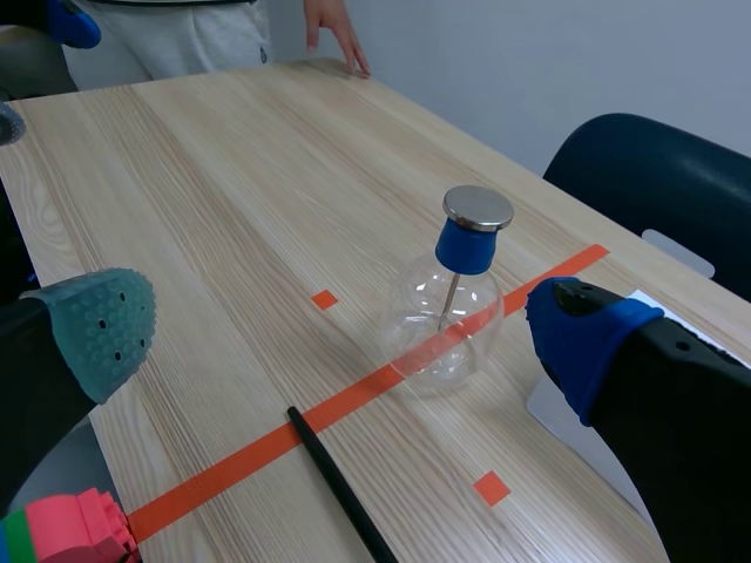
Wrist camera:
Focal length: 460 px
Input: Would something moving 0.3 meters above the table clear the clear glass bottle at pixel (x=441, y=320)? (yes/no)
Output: Yes
